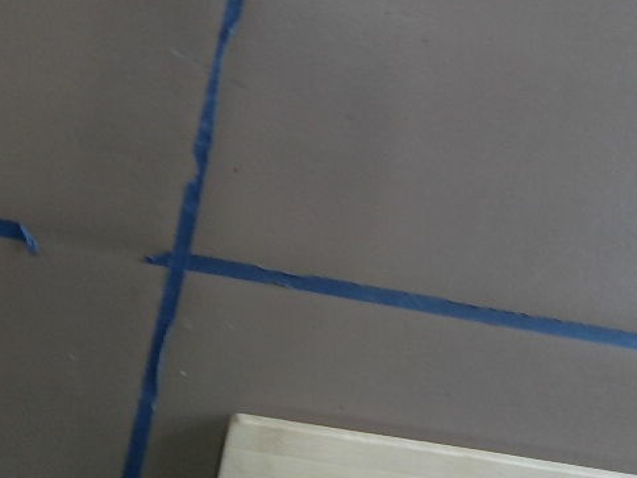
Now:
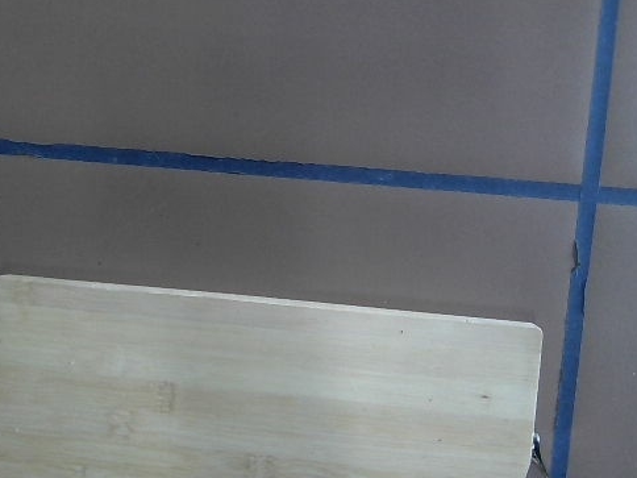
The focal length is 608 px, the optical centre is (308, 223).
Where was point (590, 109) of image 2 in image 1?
out of view
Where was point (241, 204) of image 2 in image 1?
[497, 357]
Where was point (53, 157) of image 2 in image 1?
[304, 289]
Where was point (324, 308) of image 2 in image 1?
[584, 476]
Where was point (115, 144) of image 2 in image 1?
[372, 281]
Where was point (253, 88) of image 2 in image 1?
[518, 240]
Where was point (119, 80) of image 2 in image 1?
[383, 216]
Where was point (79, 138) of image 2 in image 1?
[335, 272]
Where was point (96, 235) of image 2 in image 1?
[343, 377]
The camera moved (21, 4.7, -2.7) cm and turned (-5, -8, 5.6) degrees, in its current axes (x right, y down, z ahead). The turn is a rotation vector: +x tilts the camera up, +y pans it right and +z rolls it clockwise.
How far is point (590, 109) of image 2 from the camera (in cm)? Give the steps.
Same point in image 1: out of view, so can't triangulate
Depth by eye ≈ 36.1 cm
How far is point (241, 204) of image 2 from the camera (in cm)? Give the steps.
Same point in image 1: (497, 357)
Lens distortion: small
With the camera's turn undone = (497, 357) rotated by (5, 8, -5.6) degrees = (602, 284)
Shift in x = 602 - 241 = 361 px
Pixels from centre = 602 - 308 = 294 px
Depth = (focal length · move right - pixels from centre · move ahead) / shift = (608 · 21 - 294 · (-2.7)) / 361 = (12768 - (-793.8)) / 361 = 13561.8 / 361 = 37.6 cm
